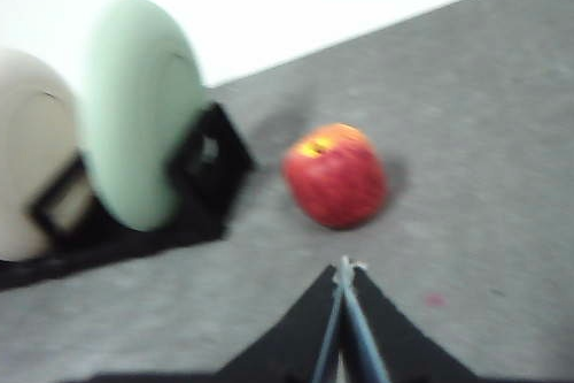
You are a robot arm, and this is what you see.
the apple at (333, 170) breadth (centimeters)	6.8
